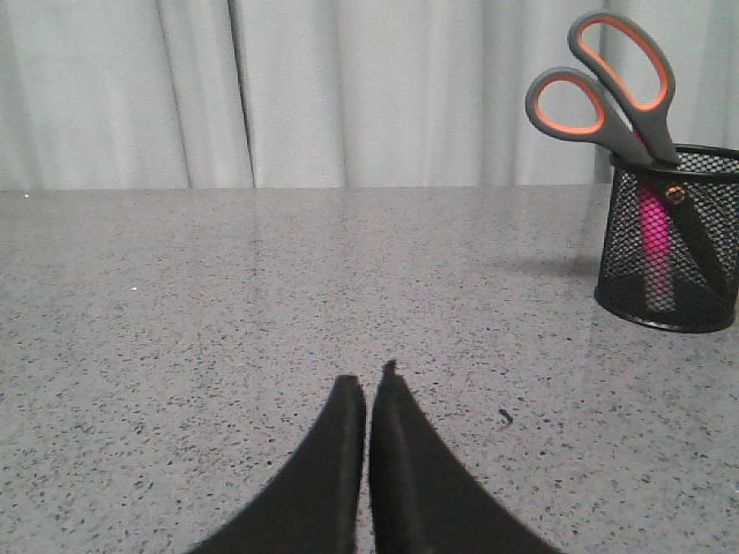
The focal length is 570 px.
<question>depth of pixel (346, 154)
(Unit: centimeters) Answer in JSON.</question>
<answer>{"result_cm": 67.4}</answer>
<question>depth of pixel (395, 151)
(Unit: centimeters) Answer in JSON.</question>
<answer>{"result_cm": 66.5}</answer>
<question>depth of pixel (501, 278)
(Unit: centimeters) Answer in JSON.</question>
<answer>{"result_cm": 41.3}</answer>
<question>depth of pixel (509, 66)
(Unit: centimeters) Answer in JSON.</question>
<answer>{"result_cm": 63.8}</answer>
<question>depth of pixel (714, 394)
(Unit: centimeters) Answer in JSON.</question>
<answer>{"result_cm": 28.0}</answer>
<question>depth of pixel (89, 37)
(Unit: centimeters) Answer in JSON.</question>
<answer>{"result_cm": 58.8}</answer>
